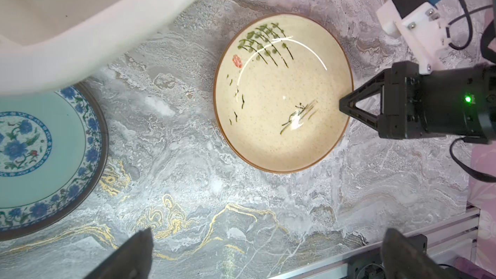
> Where is the white bin at column 158, row 1 relative to my fingertips, in my own frame? Measure in millimeters. No need to be exact. Number only. Positive means right and down and forward.
(-41, -80, +39)
> To center the gripper on the teal plate at column 12, row 155, go left or right?
left
> Suppose you drive the end effector forward by 200 millimeters. Would you still come up short of the teal plate at column 12, row 155? Answer yes or no.
no
